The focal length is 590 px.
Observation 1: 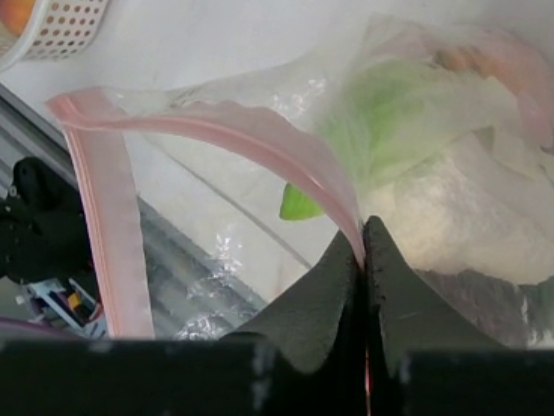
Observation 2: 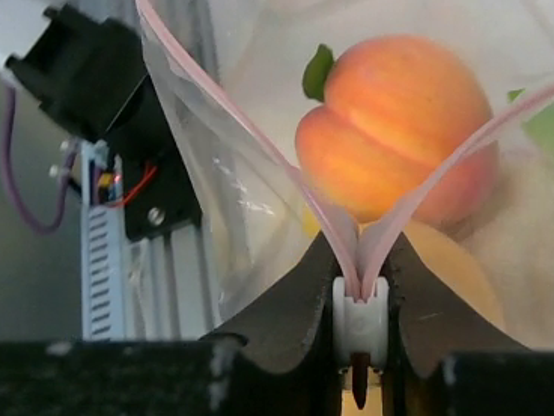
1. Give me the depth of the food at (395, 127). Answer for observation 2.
0.208 m
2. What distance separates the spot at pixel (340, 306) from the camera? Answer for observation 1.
0.093 m
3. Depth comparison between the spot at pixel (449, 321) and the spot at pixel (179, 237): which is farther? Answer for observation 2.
the spot at pixel (179, 237)
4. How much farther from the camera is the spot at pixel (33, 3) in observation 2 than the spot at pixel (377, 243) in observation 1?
0.321 m
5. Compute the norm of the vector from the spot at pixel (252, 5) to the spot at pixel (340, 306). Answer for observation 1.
0.437 m
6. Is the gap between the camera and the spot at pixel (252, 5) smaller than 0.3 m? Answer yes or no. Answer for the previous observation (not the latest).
no
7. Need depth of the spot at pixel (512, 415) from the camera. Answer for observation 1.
0.031 m
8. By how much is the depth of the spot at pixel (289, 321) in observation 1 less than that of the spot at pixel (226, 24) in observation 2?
0.477 m
